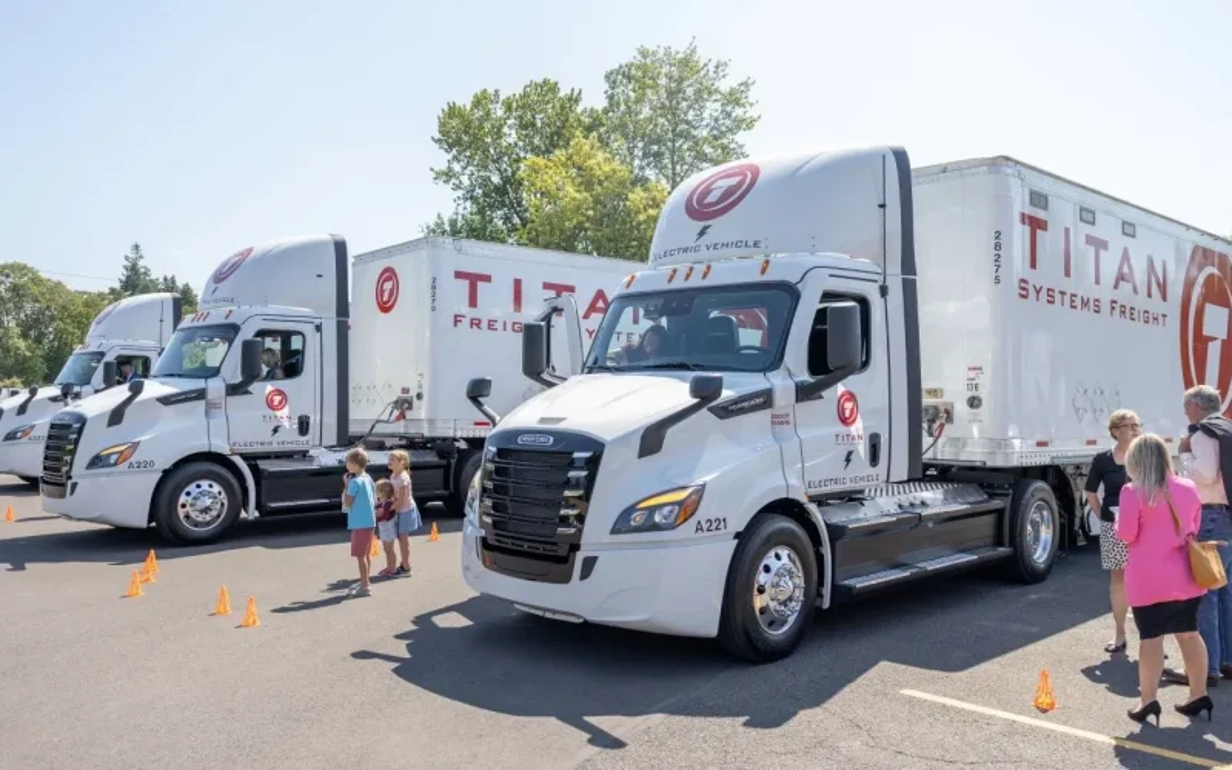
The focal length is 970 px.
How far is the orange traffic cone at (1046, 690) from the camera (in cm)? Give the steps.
Opposite edges: (1041, 668), (1052, 711)
Real size ≈ 25.2 cm
Size in the image = √((1052 − 1041)² + (711 − 668)²) = 44 px
Distance = focal length × real size ÷ size in the image = 970 × 25.2 ÷ 44 = 555.5 cm
